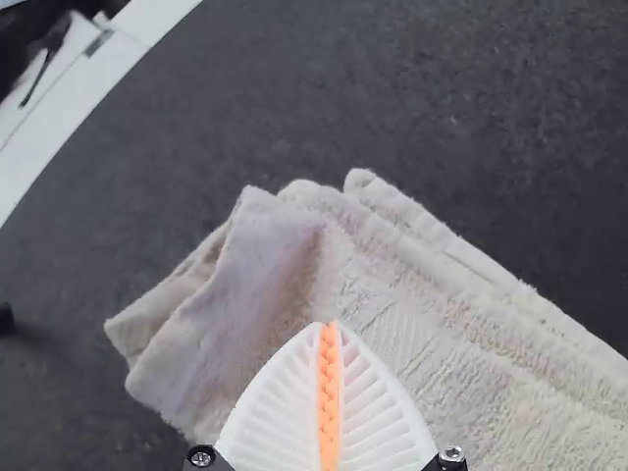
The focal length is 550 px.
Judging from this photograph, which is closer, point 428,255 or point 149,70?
point 428,255

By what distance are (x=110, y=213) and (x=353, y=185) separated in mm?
187

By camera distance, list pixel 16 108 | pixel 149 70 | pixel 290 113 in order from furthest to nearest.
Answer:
1. pixel 16 108
2. pixel 149 70
3. pixel 290 113

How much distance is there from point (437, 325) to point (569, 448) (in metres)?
0.066

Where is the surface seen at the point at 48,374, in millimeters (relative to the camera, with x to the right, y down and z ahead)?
(-171, 80, 289)

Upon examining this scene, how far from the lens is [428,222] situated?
208 millimetres

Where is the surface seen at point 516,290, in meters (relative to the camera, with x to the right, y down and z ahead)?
(0.069, 0.015, 0.180)

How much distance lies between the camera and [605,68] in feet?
0.684

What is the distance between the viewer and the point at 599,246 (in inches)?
6.85

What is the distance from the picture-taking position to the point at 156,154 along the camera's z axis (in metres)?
0.340

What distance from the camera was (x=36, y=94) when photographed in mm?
608

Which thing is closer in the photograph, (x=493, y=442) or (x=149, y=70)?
(x=493, y=442)

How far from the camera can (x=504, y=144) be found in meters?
0.217

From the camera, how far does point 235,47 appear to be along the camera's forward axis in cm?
36.0

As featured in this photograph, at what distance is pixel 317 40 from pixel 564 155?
182 mm

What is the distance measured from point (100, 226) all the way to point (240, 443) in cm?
26.5

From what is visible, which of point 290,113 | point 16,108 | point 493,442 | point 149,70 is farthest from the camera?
point 16,108

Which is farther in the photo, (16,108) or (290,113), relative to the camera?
(16,108)

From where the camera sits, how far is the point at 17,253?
386 millimetres

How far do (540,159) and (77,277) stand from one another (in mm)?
281

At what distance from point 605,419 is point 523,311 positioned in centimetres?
5.1

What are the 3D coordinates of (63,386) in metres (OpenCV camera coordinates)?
(-0.153, 0.082, 0.276)

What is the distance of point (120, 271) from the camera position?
0.299 metres
